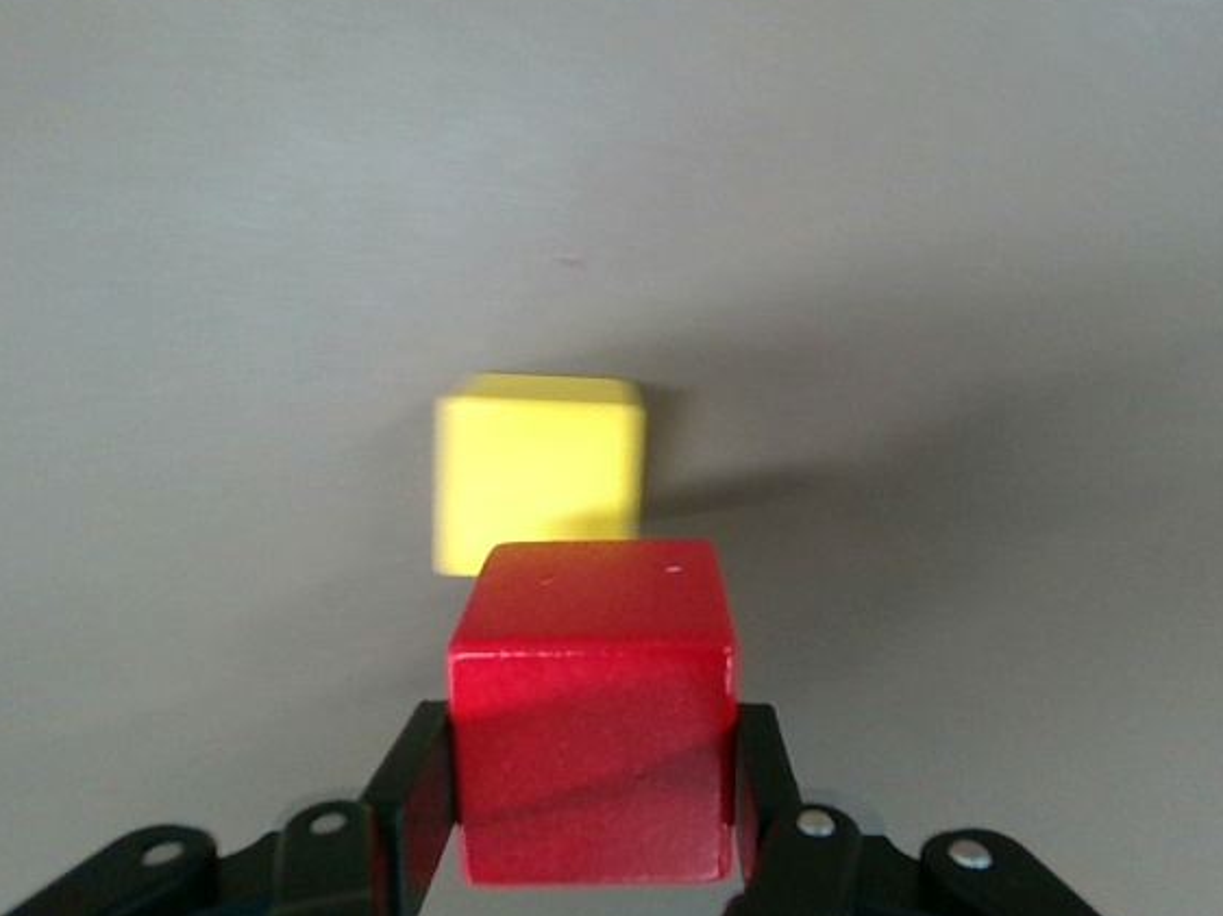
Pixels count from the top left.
With one ping from a sonar on the camera, would it pick up the echo off the yellow cube seen at (538, 471) after the one off the deep red block seen at (595, 714)?
A. yes
B. no
-> A.
A gripper starting at the camera moves straight at a fixed speed. Which of the deep red block seen at (595, 714) or the yellow cube seen at (538, 471) takes less time to reach?
A. the yellow cube
B. the deep red block
-> B.
